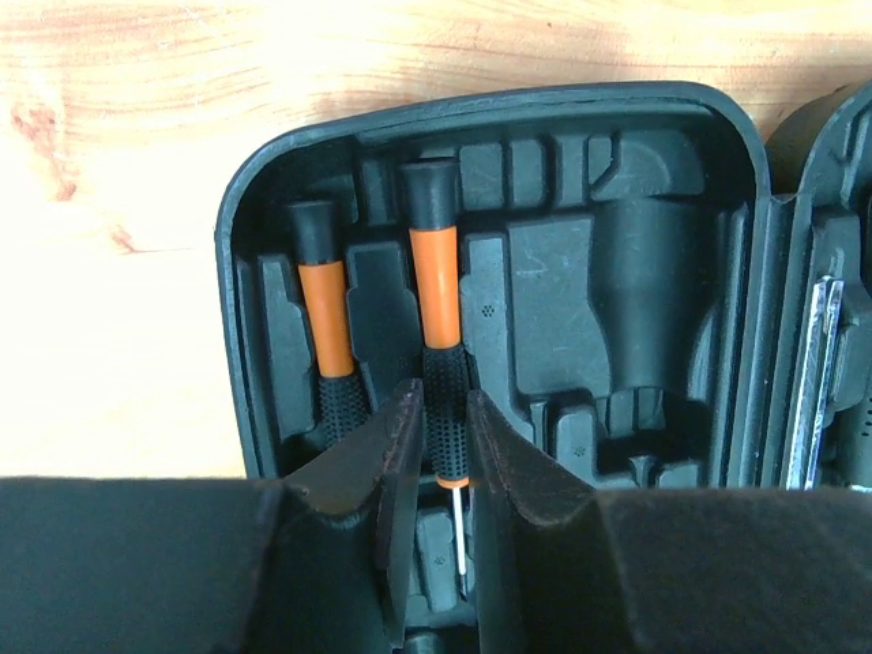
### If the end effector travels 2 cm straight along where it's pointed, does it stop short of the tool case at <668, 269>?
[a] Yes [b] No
a

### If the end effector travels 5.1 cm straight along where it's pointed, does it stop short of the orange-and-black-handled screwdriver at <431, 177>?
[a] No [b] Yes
a

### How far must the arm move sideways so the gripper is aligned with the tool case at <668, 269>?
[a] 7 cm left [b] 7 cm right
b

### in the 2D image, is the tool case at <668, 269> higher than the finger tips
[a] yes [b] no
a

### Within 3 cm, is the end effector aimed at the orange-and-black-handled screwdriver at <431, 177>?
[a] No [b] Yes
a

